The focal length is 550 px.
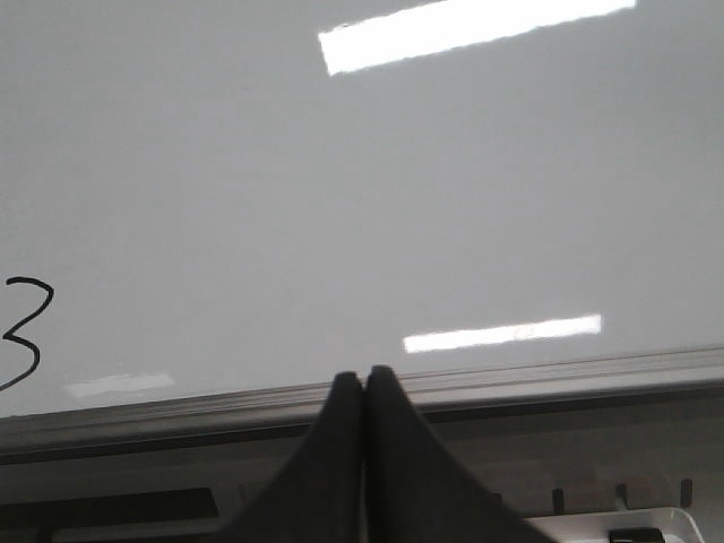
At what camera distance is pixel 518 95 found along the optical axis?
323 millimetres

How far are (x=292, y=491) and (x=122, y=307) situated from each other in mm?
306

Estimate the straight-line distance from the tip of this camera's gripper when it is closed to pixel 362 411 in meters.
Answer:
0.023

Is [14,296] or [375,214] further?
[14,296]

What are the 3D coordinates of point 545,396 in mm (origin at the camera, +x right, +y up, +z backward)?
(94, -72, -292)

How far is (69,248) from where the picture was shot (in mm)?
357

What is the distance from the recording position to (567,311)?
0.299 metres

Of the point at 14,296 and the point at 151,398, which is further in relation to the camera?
the point at 14,296

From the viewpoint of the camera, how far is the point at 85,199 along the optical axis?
1.187 ft

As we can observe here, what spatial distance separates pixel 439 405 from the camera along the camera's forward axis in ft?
0.980

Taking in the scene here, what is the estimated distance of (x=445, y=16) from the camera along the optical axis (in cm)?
33.9

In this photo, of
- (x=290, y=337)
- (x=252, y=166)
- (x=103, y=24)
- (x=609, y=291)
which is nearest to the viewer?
(x=609, y=291)

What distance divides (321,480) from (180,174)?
31.1 centimetres

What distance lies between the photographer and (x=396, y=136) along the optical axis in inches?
13.08

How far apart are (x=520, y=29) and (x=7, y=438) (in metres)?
0.393

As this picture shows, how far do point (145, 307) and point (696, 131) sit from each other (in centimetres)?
33.1

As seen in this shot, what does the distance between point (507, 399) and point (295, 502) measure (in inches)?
9.61

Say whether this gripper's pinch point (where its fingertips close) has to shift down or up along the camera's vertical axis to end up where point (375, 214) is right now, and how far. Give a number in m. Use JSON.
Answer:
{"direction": "up", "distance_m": 0.059}

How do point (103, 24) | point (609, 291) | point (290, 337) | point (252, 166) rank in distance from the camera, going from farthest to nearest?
point (103, 24) → point (252, 166) → point (290, 337) → point (609, 291)

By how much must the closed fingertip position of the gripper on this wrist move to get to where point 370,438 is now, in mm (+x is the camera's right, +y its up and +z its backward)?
(0, 3, 26)

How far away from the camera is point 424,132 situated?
12.97 inches

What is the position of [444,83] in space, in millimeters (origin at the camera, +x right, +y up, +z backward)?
(46, 106, -332)

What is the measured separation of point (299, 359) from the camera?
1.047 ft

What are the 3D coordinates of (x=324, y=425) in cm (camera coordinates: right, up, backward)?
(-0.7, -2.7, -9.0)

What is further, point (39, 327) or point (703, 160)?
point (39, 327)

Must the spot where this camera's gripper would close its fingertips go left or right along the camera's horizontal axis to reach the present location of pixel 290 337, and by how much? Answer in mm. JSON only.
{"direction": "left", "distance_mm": 45}

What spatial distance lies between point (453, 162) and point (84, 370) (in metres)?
0.256
